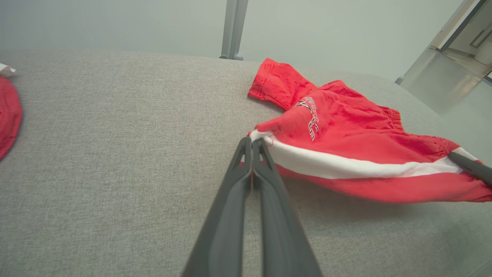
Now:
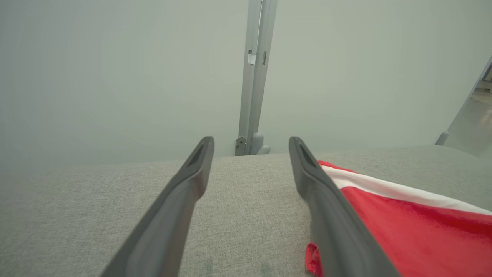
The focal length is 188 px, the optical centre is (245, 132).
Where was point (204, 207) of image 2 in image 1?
[192, 72]
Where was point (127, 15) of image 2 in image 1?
out of view
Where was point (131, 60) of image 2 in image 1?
out of view
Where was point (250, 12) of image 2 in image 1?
out of view
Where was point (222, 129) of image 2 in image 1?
[207, 46]
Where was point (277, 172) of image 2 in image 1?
[242, 65]
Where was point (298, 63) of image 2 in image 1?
out of view
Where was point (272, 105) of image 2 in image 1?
[252, 29]
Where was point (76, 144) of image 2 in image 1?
[80, 47]
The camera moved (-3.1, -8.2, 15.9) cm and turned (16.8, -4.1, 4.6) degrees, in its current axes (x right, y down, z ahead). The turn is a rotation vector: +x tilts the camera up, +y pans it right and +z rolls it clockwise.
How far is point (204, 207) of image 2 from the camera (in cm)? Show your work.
In image 1: (192, 72)
Lens distortion: small
With the camera's turn undone = (192, 72) rotated by (-16.8, 4.1, -4.6) degrees = (206, 133)
Shift in y = 133 − 207 = -74 px
Pixels from centre = 133 − 132 = 1 px
Depth = (focal length × move down − pixels from centre × move ahead) / shift = (188 × (-8.2) − 1 × 15.9) / (-74) = (-1541.6 − 15.9) / (-74) = -1557.5 / (-74) = 21.0 cm
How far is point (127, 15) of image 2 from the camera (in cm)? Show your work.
In image 1: out of view, so can't triangulate
Estimated depth ≈ 39.9 cm
